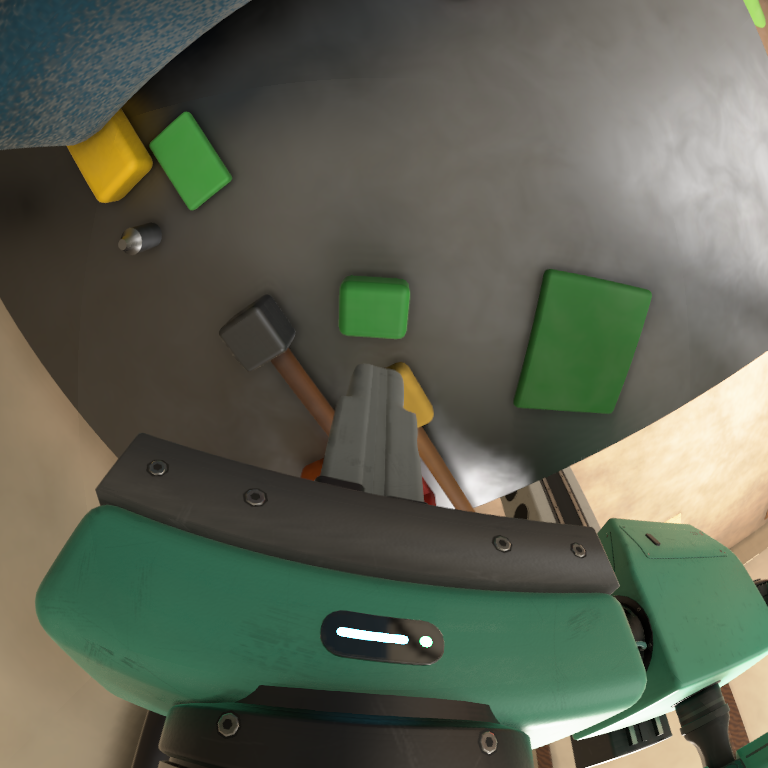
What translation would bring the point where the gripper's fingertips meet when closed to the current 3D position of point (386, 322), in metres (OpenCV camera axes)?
(0.006, -0.053, 0.163)

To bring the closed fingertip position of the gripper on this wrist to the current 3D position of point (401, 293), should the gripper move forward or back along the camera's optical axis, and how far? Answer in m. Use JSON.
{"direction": "forward", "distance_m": 0.151}

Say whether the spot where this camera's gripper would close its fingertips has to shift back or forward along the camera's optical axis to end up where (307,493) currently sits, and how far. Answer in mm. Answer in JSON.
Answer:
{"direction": "back", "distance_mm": 92}

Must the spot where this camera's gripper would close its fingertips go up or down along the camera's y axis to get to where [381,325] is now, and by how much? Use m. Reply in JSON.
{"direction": "up", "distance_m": 0.051}

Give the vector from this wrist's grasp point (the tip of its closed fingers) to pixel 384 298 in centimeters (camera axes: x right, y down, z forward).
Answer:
(0.4, -7.2, 15.3)

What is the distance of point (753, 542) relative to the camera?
2114 mm

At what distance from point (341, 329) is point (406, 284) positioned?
6.8 cm

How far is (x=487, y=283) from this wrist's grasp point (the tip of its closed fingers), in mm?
224

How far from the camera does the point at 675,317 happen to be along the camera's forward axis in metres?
0.35

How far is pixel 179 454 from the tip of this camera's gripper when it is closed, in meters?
0.10

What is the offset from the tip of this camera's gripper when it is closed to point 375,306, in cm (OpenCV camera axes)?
(-0.3, -6.6, 15.6)

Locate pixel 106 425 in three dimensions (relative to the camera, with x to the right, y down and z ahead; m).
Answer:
(-0.377, 0.056, 0.435)

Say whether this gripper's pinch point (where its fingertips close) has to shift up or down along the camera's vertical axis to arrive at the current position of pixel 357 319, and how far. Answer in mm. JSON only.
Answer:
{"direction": "up", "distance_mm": 56}

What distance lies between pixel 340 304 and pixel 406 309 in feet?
0.18

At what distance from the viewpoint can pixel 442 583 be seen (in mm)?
64

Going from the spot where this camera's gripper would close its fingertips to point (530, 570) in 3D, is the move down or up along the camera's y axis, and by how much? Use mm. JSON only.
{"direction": "down", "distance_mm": 36}

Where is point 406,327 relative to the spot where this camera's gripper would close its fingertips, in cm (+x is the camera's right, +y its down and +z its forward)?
(2.4, -5.0, 17.1)

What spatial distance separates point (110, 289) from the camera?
1.131ft

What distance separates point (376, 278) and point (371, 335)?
1.97 inches

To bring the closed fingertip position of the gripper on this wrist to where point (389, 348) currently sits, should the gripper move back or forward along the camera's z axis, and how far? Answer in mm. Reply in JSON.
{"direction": "forward", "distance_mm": 212}
